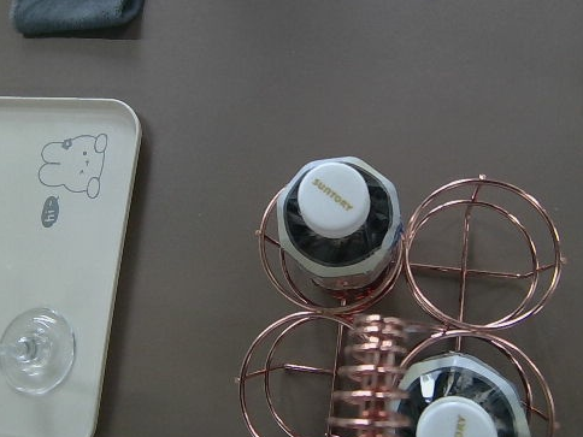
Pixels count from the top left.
what is distance of point (46, 341) to the camera
47.0 centimetres
So how far away from us is point (82, 165) in this picture?
50.2 centimetres
Tell me the distance from the viewpoint to point (371, 51).
47.2 centimetres
Depth reading at point (552, 11)?
44.9 centimetres
Can you tell how far point (424, 198) is from the camera?
44.0 centimetres
Depth to point (349, 98), please.
46.8 centimetres
